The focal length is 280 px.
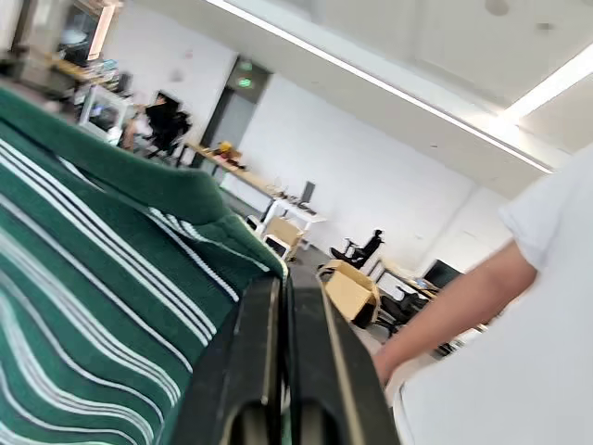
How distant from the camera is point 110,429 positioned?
14.0 centimetres

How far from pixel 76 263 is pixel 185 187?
7.1 centimetres

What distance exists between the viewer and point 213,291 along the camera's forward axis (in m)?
0.100

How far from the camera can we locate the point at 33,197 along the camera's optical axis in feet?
0.348

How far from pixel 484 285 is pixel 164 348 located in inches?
18.71

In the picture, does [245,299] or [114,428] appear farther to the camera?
[114,428]

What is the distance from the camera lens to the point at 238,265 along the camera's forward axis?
91 millimetres

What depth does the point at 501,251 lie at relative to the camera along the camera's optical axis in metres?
0.442

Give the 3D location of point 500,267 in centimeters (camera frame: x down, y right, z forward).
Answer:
(3.9, 31.4, 42.8)

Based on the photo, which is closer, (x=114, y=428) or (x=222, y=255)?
(x=222, y=255)

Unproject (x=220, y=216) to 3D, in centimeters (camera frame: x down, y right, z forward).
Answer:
(-0.8, -2.2, 8.4)

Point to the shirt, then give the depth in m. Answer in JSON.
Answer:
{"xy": [101, 269], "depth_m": 0.111}

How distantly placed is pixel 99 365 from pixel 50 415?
49mm

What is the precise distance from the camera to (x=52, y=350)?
0.418 feet

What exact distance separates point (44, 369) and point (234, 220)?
0.128 meters

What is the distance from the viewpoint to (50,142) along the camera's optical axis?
3.39 inches

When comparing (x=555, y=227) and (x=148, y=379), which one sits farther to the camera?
(x=555, y=227)

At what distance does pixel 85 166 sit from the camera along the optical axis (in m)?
0.087
